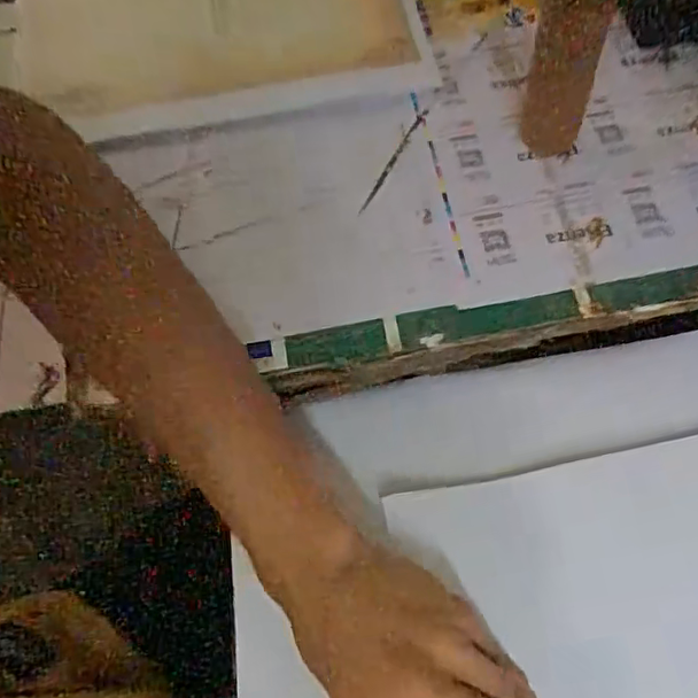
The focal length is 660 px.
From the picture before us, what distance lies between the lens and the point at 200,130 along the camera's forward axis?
20.30 inches

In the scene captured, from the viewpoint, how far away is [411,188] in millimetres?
459

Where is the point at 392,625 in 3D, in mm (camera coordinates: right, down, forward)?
(20, 122, 279)

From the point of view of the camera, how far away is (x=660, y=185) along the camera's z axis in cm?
44.3

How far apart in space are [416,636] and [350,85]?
0.41 meters

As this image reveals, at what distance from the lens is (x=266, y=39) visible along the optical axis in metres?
0.70

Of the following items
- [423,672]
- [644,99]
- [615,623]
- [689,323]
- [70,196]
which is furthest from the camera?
[644,99]

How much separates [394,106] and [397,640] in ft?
1.27

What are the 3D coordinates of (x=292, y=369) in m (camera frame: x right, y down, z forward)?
(-0.032, 0.014, 0.404)

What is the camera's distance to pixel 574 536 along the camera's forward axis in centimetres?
39.1

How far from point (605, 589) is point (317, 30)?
1.878 feet

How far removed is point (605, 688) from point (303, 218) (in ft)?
1.18

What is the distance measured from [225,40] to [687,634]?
2.193ft

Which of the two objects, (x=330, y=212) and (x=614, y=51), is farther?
(x=614, y=51)

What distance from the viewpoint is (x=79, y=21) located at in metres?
0.69

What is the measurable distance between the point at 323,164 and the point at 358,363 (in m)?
0.16

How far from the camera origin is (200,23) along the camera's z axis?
0.70 metres

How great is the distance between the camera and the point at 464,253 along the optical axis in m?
0.43

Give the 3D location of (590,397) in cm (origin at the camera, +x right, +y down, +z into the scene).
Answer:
(15.6, 3.2, 40.8)

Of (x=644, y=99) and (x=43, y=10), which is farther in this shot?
(x=43, y=10)

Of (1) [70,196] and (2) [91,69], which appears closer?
(1) [70,196]

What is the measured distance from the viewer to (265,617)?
0.34 meters

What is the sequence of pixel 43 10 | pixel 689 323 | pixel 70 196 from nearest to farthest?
pixel 70 196
pixel 689 323
pixel 43 10
